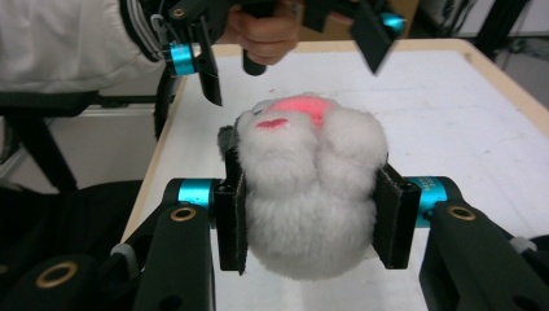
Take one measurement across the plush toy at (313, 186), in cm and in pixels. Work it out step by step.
Real size ~ 3.8 cm
Edge pixels: (247, 194), (373, 179)
Size in pixels = sqrt((373 - 247)**2 + (194 - 179)**2) = 127 px
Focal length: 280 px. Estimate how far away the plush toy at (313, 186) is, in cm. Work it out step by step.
Distance from the camera = focal length * real size / size in pixels = 280 * 3.8 / 127 = 8.4 cm
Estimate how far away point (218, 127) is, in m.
0.393
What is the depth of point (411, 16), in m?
1.731
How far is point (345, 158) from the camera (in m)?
0.084
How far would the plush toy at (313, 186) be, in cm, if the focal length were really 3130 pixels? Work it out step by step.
Distance from the camera = focal length * real size / size in pixels = 3130 * 3.8 / 127 = 93.7 cm
